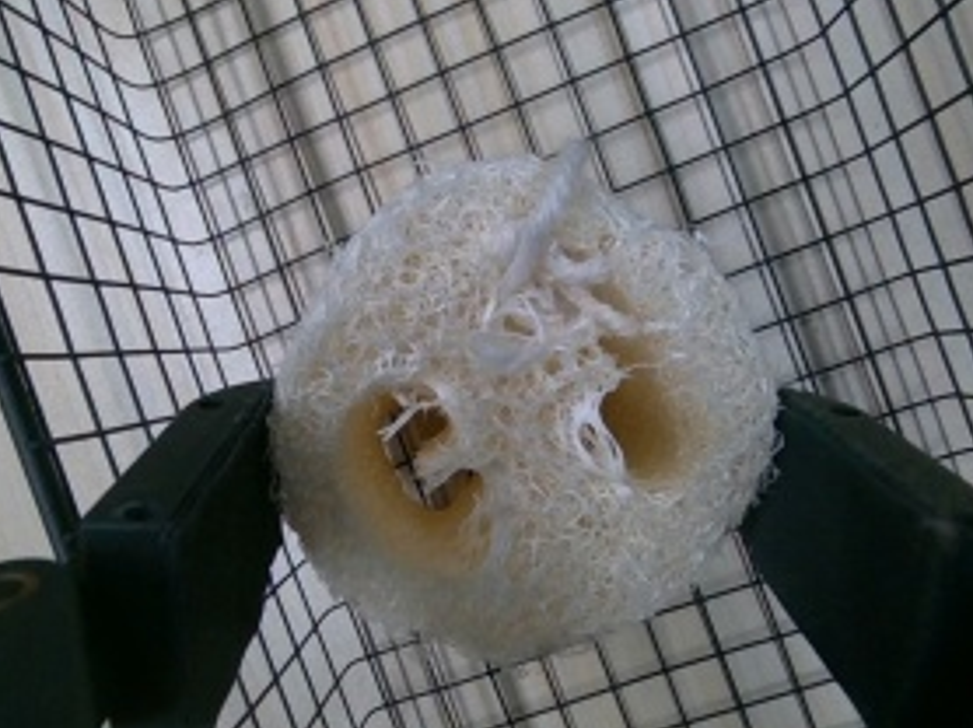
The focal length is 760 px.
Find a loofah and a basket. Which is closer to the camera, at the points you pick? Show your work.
Loofah: at (526, 411), depth ≈ 7.5 cm
Basket: at (845, 106), depth ≈ 16.1 cm
Comparison: 7.5 < 16.1
Closer to the camera: loofah
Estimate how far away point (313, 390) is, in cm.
7.7
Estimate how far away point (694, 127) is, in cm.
16.6
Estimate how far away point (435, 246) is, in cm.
7.3
